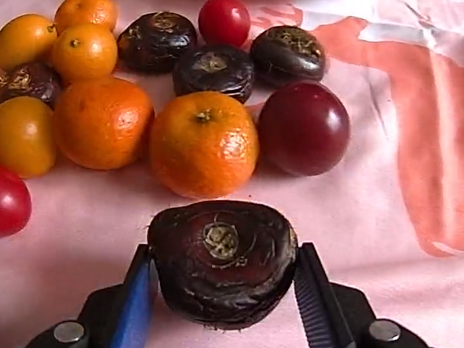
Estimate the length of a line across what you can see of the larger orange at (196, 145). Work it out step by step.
True span ≈ 4.4 cm
Edge pixels: (149, 145), (258, 145)
Span in the image = 258 − 149 = 109 px
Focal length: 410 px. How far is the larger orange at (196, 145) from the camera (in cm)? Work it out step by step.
Depth = focal length × true span ÷ span in the image = 410 × 4.4 ÷ 109 = 16.6 cm
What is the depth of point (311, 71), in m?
0.196
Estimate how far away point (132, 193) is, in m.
0.175
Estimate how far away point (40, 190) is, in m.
0.175
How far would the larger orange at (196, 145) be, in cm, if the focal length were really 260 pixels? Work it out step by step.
Depth = focal length × true span ÷ span in the image = 260 × 4.4 ÷ 109 = 10.5 cm
